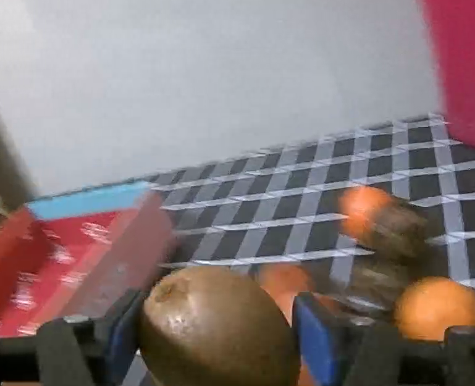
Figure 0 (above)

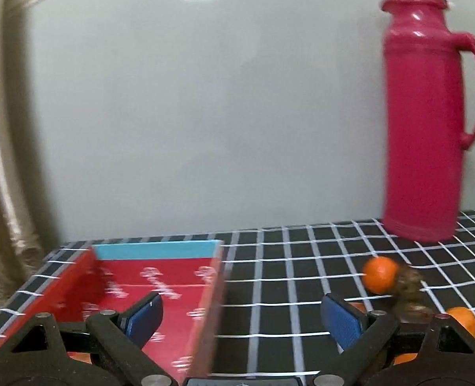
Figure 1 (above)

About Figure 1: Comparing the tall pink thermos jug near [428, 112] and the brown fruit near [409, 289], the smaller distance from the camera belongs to the brown fruit.
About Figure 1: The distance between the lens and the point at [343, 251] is 15 in.
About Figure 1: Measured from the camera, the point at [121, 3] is 17 in away.
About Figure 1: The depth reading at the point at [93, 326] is 3 in.
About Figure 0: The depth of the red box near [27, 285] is 16 in.
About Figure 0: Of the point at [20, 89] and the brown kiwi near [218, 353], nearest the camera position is the brown kiwi near [218, 353].
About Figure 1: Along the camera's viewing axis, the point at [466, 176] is 18 in out.
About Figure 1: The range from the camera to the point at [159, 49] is 18 in.
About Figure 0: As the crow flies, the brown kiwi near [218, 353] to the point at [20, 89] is 25 in.
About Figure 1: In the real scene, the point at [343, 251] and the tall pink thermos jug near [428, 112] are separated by 9 in, point to point.
